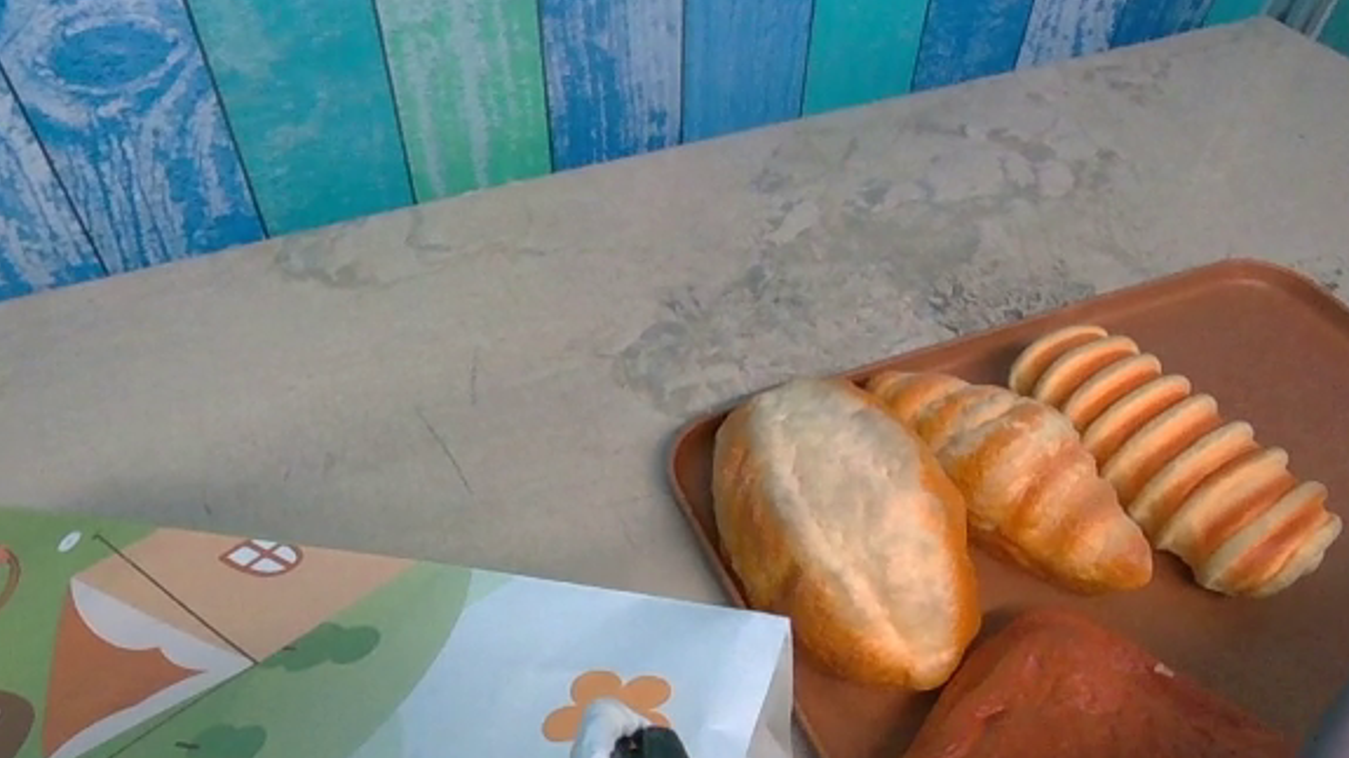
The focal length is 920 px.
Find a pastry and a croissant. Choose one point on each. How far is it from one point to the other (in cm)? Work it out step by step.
Pastry: pixel (841, 517), depth ≈ 33.8 cm
Croissant: pixel (1045, 508), depth ≈ 36.6 cm
Offset across the image ≈ 8.9 cm
Depth offset = 36.6 - 33.8 = 2.8 cm
Straight-line distance = √(offset across the image² + depth offset²) = √(8.9² + 2.8²) = 9.3 cm
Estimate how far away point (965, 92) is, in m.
0.654
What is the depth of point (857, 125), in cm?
62.7
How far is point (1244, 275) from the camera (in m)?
0.505
